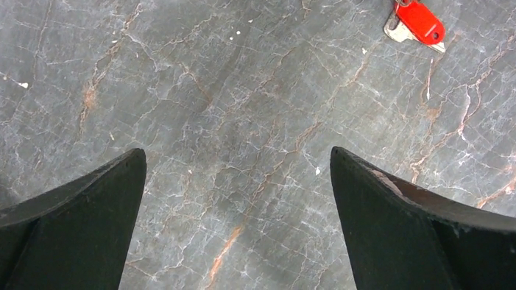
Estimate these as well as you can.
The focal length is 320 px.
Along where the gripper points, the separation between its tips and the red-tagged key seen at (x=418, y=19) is 14 cm.
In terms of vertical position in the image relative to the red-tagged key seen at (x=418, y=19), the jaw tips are further down.
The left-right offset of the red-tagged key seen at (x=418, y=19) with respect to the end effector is 15 cm to the right.
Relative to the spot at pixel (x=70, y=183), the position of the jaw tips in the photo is higher.
